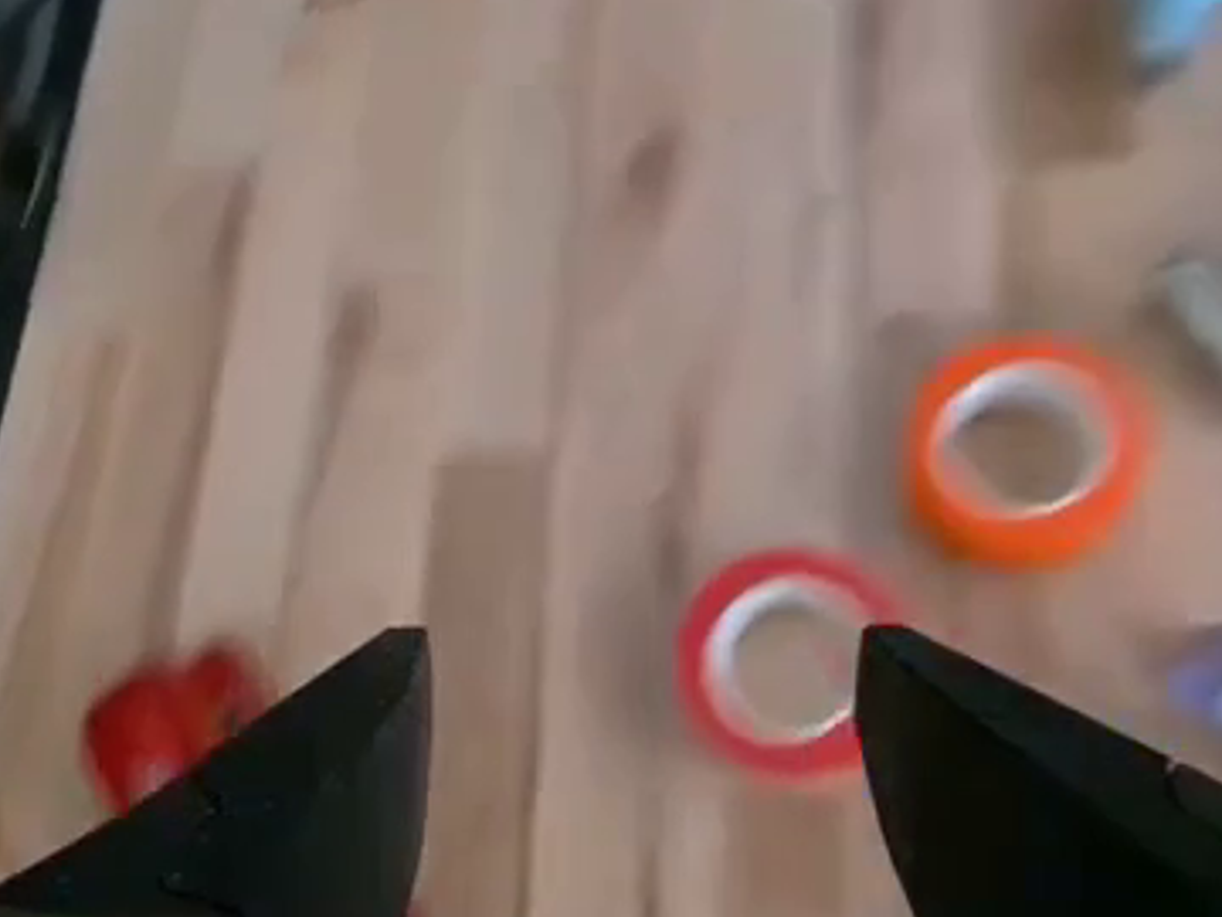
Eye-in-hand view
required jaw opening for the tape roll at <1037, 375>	0.06 m.
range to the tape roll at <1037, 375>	0.30 m.
